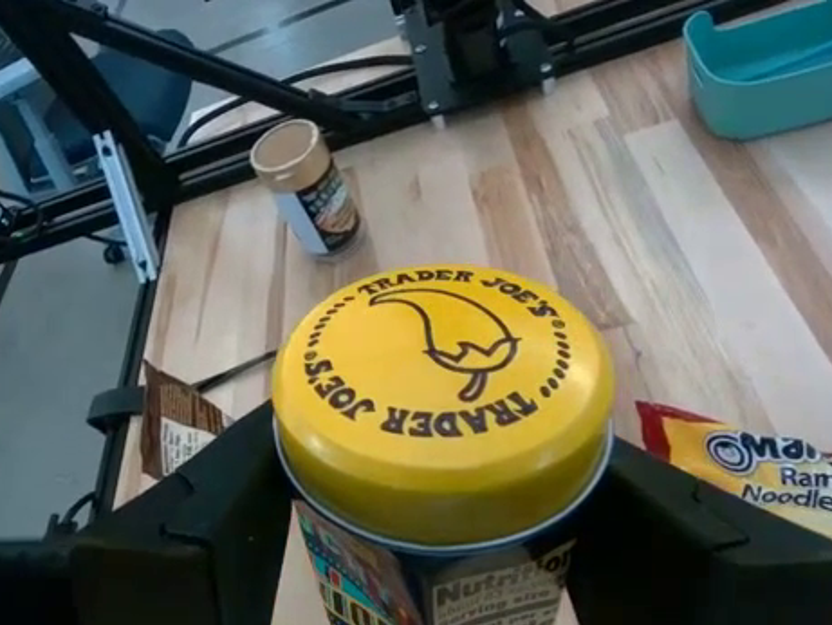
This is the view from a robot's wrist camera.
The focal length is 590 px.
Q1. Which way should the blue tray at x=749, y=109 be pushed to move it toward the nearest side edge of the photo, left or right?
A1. right

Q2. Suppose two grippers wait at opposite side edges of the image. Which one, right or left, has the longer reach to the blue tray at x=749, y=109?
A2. left

